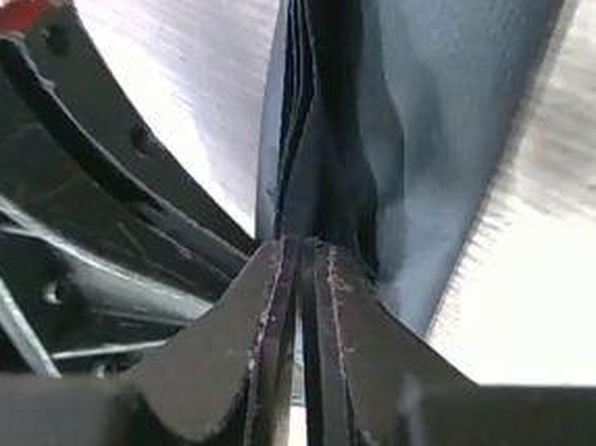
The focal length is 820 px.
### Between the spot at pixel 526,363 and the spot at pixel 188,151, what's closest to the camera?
the spot at pixel 526,363

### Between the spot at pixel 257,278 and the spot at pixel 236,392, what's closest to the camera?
the spot at pixel 236,392

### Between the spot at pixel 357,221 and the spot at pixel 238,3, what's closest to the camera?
the spot at pixel 357,221

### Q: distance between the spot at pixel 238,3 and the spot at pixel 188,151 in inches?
3.3 inches

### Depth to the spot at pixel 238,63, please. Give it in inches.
8.9 inches

